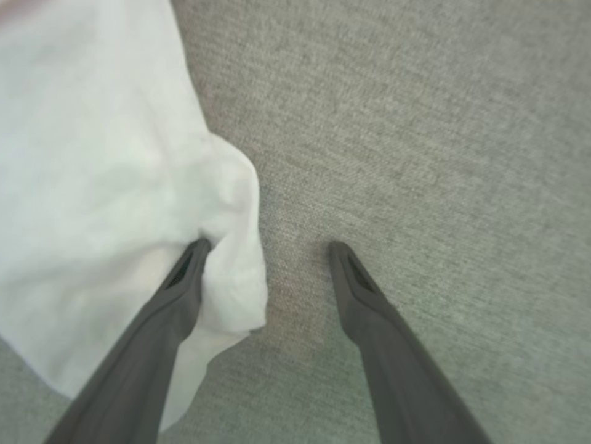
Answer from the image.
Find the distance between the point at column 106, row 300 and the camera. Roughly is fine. About 9 cm
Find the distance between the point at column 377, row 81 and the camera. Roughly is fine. About 9 cm
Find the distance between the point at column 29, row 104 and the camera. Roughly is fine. About 8 cm
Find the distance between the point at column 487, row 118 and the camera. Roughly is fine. About 10 cm
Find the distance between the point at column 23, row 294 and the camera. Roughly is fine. About 9 cm
